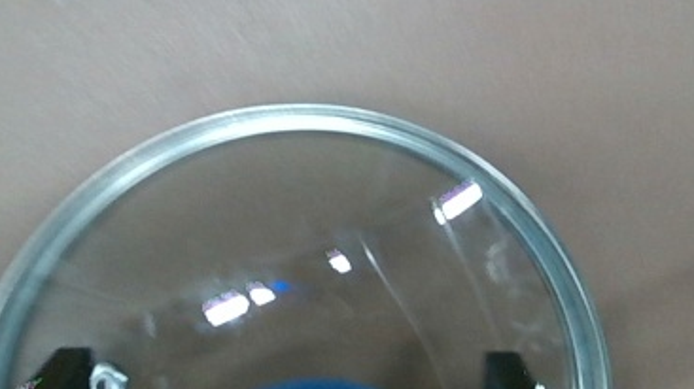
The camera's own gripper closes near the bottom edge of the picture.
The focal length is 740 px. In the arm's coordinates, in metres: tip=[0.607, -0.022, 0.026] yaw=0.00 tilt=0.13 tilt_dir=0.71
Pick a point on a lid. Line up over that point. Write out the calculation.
Lid: pixel (292, 287)
Going straight down, the gripper lands at: (290, 371)
Gap right in the picture ~ 0.002 m
Gap up in the picture ~ 0.010 m
Picture right, in the arm's axes = (cos(yaw), sin(yaw)) = (cos(0.00), sin(0.00)) = (1.000, 0.000)
Picture up, in the arm's axes = (-sin(yaw), cos(yaw)) = (0.000, 1.000)
Move = gap right * picture right + gap up * picture up = 0.002 * (1.000, 0.000) + 0.010 * (0.000, 1.000) = (0.002, 0.010) m
New position = tip + move = (0.607, -0.022) + (0.002, 0.010) = (0.609, -0.012) m
Length of the move = sqrt(0.002**2 + 0.010**2) = 0.010 m
Lined up already (within 0.02 m)? 0.010 < 0.02, so yes
